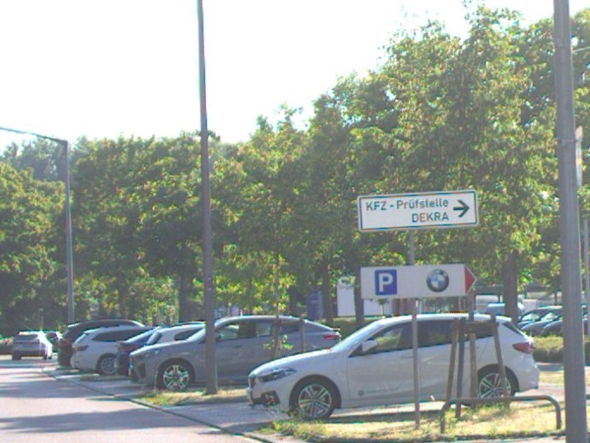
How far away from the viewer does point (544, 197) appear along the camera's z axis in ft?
129

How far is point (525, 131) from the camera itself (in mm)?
38620

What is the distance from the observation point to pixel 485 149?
127 feet

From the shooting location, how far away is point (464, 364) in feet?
144

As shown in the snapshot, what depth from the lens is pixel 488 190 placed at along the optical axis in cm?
3754

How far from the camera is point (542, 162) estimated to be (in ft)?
129

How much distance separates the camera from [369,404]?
4358cm

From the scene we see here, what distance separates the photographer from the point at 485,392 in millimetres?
39223

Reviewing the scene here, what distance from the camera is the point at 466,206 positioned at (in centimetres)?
3744
